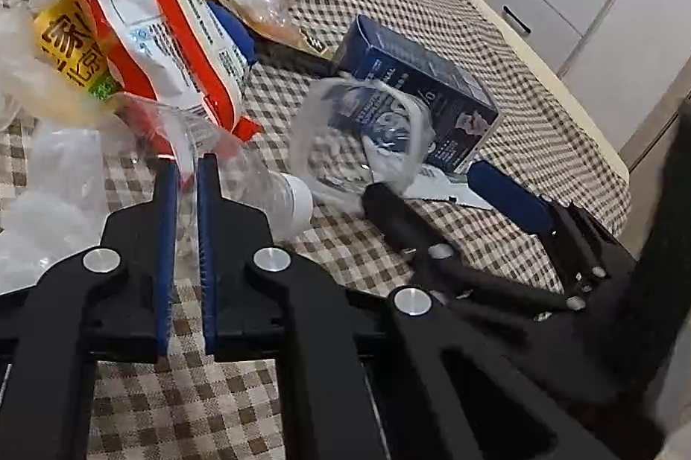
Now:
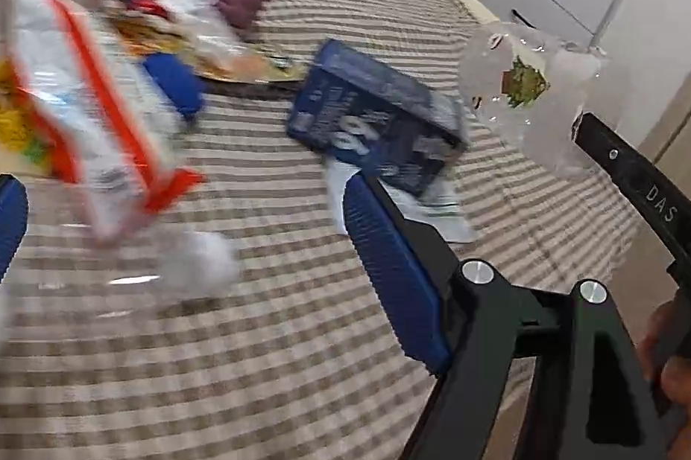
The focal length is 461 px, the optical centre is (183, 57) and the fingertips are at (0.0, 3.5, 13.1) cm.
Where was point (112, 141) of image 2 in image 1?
[190, 79]
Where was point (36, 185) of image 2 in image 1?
[107, 124]
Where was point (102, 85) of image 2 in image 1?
[178, 23]
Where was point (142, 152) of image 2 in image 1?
[219, 93]
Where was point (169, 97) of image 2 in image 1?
[234, 43]
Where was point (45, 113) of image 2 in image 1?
[126, 46]
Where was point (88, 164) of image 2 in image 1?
[168, 101]
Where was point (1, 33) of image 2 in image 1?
out of view
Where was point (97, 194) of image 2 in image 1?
[179, 132]
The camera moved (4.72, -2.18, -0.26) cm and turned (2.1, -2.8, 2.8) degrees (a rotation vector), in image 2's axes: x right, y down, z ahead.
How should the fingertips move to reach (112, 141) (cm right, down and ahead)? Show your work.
Match in image 1: (190, 79)
Lens distortion: small
Corrected for the turn = (190, 79) rotated by (-2.1, 2.8, -2.8) degrees = (214, 95)
Shift in x = 214 − 112 = 102 px
Pixels from centre = 214 − 183 = 31 px
Depth = (focal length × move right − pixels from centre × move ahead) ÷ shift = (461 × 4.72 − 31 × (-0.26)) ÷ 102 = (2175.92 − (-8.06)) ÷ 102 = 2183.98 ÷ 102 = 21.4 cm
Right of the camera = (x − centre x) × depth ÷ focal length = (112 − 183) × 21.4 ÷ 461 = -3.3 cm
Down from the camera = (y − centre y) × depth ÷ focal length = (141 − 57) × 21.4 ÷ 461 = 3.9 cm
From the fingertips = (right, down, depth) − fingertips = (-3.3, 3.9, 21.4) − (0.0, 3.5, 13.1) = (-3.3, 0.4, 8.3) cm
If I closed now, would that point be between the fingertips? no
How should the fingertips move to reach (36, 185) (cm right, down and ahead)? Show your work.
Match in image 1: (107, 124)
Lens distortion: too large to triangulate
Depth by eye ≈ 20.9 cm
Right of the camera ≈ -7.1 cm
Down from the camera ≈ 6.2 cm
From the fingertips = (right, down, depth) − fingertips = (-7.1, 6.2, 20.9) − (0.0, 3.5, 13.1) = (-7.1, 2.7, 7.8) cm
If I closed now, would that point be between the fingertips? no
